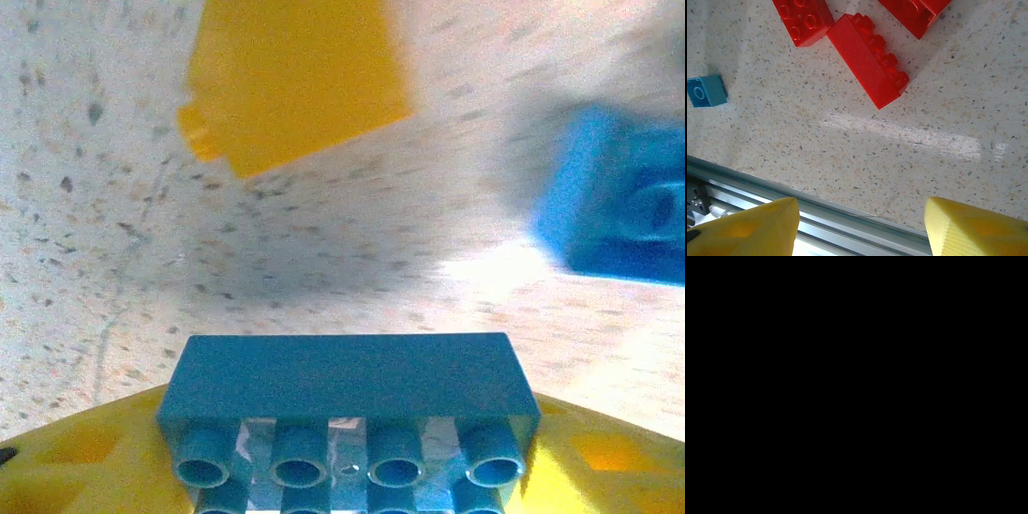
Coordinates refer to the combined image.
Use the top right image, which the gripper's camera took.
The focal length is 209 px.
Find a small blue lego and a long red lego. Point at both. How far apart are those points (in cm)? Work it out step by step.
Small blue lego: at (706, 91), depth ≈ 21.4 cm
Long red lego: at (868, 58), depth ≈ 13.5 cm
Gap across the image ≈ 16.4 cm
Depth gap = 21.4 - 13.5 = 7.9 cm
Distance = √(gap across the image² + depth gap²) = √(16.4² + 7.9²) = 18.2 cm
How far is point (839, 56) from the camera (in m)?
0.17
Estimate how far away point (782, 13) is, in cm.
15.3
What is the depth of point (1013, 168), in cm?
16.0
